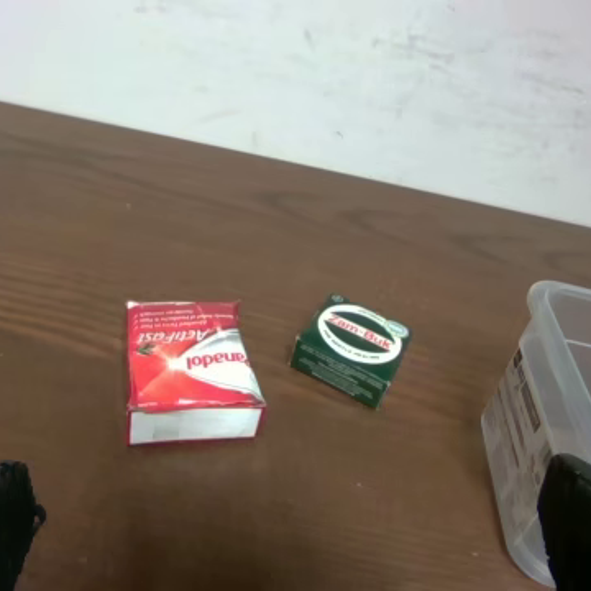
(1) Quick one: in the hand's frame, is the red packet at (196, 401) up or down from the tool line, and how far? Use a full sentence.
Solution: The up/down offset of the red packet at (196, 401) from the tool axis, in the gripper's frame, is 3.6 inches down.
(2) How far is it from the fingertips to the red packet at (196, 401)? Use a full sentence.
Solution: Measured at the fingertips, my distance to the red packet at (196, 401) is 7.0 inches.
